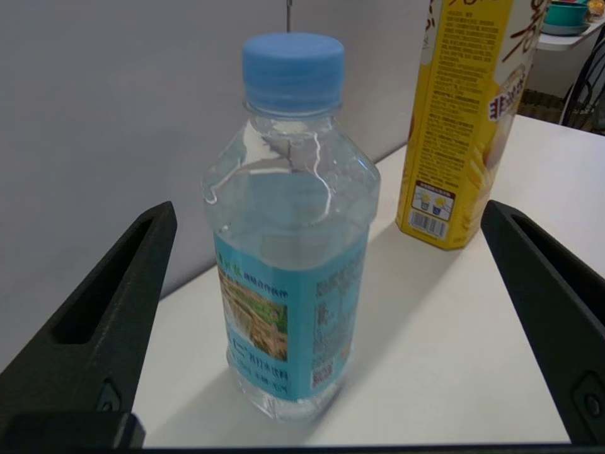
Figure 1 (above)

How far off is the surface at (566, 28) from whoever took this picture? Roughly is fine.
~100 cm.
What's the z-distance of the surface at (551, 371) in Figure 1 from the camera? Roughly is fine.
~9 cm.
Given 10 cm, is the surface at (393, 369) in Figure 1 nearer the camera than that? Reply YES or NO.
NO.
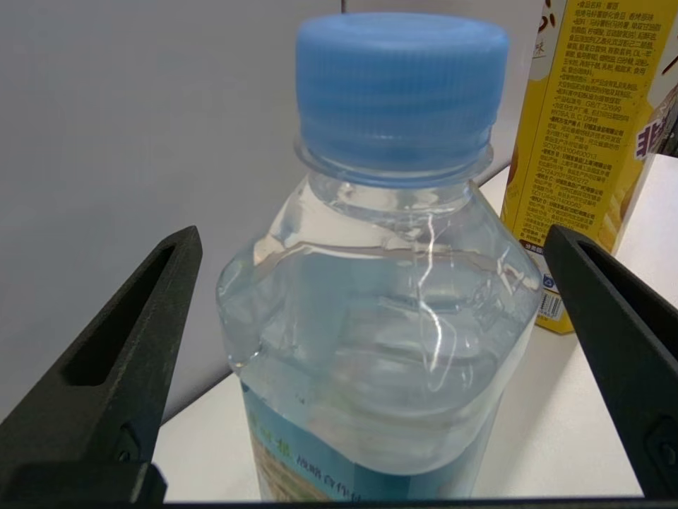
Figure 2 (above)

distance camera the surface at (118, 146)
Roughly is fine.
~16 cm.
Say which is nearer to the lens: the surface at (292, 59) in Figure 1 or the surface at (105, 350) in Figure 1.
The surface at (105, 350) in Figure 1.
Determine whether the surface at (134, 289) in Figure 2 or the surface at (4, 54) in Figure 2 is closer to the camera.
The surface at (134, 289) in Figure 2.
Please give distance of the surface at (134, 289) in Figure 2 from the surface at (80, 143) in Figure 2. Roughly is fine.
~8 cm.
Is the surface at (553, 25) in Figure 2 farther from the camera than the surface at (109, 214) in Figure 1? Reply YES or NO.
NO.
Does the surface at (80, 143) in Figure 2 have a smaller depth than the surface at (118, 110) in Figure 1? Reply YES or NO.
YES.
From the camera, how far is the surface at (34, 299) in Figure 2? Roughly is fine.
~15 cm.
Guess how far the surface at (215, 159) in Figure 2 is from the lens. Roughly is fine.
~19 cm.
